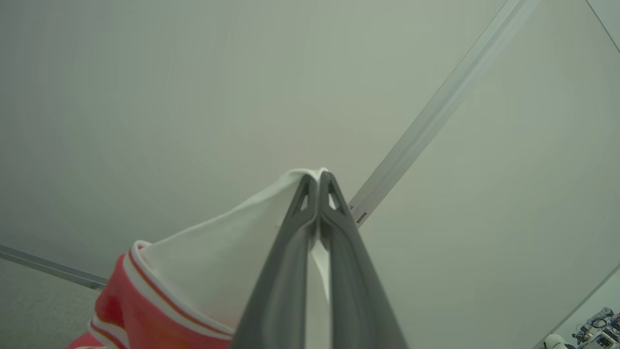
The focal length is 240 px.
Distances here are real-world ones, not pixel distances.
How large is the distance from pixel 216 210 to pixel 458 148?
590 mm

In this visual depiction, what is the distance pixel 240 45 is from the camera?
41.4 cm

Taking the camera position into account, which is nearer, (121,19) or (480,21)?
(121,19)

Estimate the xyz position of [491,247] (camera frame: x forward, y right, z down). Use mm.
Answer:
(729, 579, 254)

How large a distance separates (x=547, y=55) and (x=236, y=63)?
2.281 feet

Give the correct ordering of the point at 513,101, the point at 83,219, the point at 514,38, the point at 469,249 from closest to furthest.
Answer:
the point at 83,219, the point at 514,38, the point at 513,101, the point at 469,249

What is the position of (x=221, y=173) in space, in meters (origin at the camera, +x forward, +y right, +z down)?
(0.478, -0.176, 0.013)

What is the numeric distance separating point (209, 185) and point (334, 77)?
333mm

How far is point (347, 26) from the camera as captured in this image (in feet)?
1.44

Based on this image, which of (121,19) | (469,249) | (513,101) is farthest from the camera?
(469,249)

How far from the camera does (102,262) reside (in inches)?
18.90

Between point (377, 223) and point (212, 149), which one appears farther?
point (377, 223)

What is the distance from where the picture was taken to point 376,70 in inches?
19.03

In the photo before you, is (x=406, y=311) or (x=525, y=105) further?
(x=406, y=311)

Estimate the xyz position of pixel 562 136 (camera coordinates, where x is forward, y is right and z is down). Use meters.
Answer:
(0.607, 0.689, -0.083)

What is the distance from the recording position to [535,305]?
2.304ft

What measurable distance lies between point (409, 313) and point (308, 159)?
2.078 ft

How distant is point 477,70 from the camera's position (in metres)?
0.50

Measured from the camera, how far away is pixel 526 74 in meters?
0.54

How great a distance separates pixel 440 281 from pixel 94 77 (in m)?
0.99

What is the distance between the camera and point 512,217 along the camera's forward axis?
0.70 meters

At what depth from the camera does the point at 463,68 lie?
0.51 meters

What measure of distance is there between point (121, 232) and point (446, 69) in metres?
0.77
